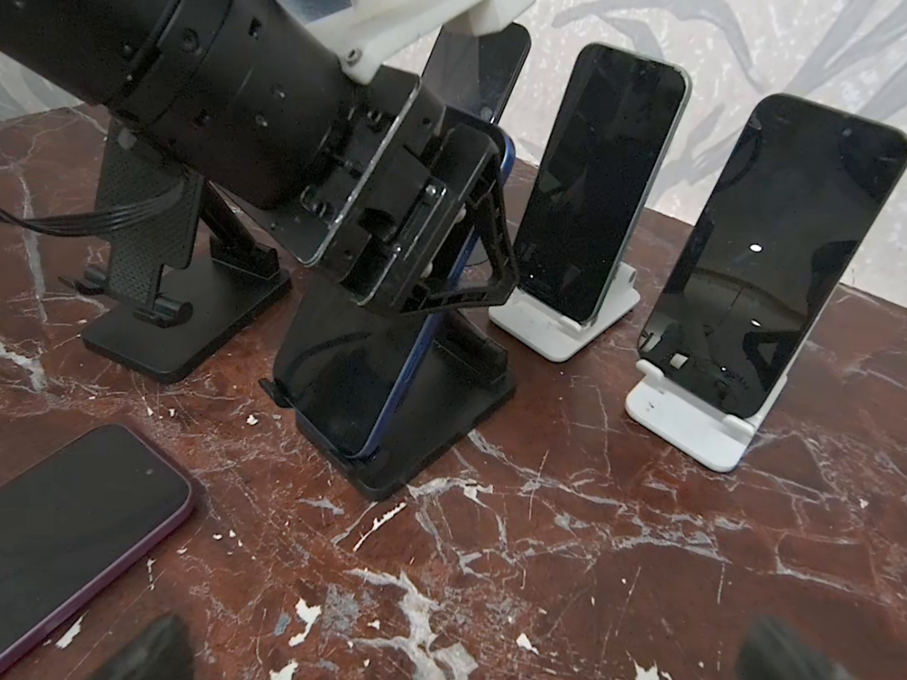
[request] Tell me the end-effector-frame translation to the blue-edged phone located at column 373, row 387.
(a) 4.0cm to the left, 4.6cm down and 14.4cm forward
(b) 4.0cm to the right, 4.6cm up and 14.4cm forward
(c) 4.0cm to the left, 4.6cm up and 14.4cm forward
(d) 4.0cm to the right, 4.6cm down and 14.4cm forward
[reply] (a)
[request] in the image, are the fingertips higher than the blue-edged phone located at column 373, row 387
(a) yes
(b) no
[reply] (b)
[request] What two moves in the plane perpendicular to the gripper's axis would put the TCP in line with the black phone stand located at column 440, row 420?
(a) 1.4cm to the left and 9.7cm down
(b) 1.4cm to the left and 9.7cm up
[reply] (a)
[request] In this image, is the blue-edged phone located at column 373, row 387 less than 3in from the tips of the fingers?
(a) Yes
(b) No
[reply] (b)
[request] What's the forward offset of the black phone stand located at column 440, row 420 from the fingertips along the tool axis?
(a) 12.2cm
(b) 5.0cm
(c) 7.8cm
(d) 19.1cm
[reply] (d)
